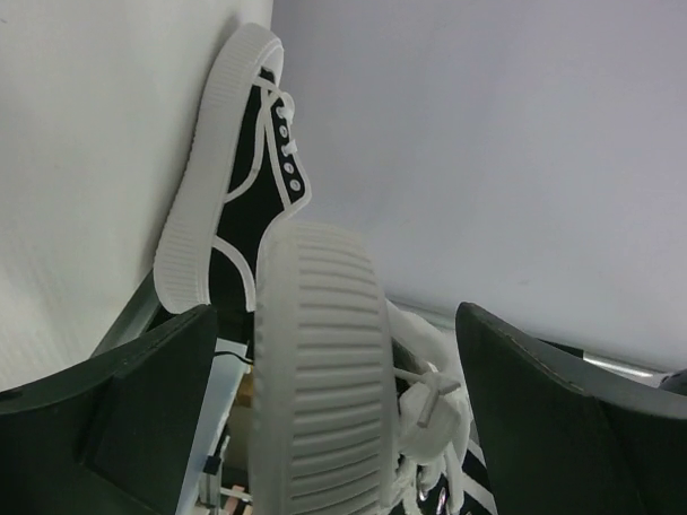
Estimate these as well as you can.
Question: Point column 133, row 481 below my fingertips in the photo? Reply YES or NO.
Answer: YES

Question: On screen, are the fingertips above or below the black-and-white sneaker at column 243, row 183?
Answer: below

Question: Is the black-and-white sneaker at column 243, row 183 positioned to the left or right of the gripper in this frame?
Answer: left

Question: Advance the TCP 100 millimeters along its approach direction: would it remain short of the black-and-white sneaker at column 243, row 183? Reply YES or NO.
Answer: YES

